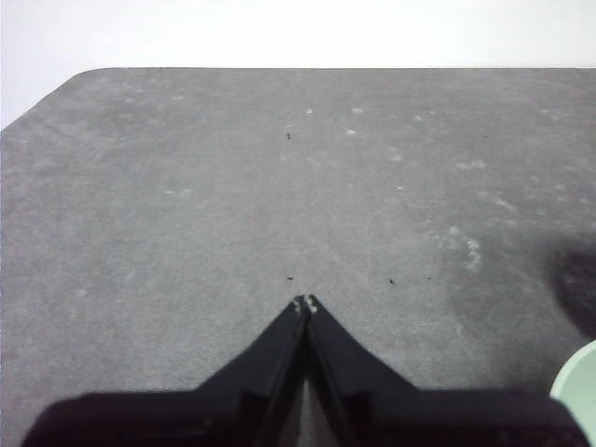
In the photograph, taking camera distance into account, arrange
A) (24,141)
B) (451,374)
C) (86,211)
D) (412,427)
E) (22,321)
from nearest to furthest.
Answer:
(412,427) → (451,374) → (22,321) → (86,211) → (24,141)

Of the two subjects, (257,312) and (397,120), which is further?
(397,120)

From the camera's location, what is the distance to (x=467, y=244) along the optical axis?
0.343 m

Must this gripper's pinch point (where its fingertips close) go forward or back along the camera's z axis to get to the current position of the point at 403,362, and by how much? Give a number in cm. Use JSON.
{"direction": "forward", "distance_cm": 11.7}

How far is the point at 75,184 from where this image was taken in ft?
1.335

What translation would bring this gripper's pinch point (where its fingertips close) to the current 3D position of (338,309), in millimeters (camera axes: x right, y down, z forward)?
(22, 30, 150)

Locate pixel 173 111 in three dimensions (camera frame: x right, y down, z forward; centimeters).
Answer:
(-17.6, -15.1, 56.6)

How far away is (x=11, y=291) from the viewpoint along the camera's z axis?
0.291 metres

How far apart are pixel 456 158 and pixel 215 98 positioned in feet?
1.136

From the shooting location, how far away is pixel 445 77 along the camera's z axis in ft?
2.301

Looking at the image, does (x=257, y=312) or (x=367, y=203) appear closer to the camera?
(x=257, y=312)

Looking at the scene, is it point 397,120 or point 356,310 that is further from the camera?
point 397,120

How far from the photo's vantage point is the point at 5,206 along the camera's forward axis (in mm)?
375

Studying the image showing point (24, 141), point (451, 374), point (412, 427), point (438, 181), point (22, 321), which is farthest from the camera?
point (24, 141)

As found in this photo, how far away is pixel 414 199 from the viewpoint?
39.6cm

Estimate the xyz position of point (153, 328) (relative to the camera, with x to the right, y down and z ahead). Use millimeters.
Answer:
(-96, 66, 267)

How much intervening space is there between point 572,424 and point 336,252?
278 mm

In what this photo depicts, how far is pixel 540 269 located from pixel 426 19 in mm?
541

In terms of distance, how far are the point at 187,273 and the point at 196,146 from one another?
0.214 meters

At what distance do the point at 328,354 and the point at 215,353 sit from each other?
17.7 centimetres

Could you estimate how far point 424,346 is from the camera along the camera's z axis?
0.259 m

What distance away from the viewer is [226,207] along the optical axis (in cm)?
38.0

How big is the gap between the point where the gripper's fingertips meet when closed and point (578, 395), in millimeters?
131

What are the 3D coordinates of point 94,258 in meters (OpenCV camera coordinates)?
(-0.159, 0.026, 0.320)

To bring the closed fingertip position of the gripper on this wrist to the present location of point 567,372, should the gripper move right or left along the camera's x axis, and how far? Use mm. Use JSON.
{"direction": "right", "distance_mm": 100}

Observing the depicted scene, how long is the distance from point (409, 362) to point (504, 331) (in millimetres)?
70

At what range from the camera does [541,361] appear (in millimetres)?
252
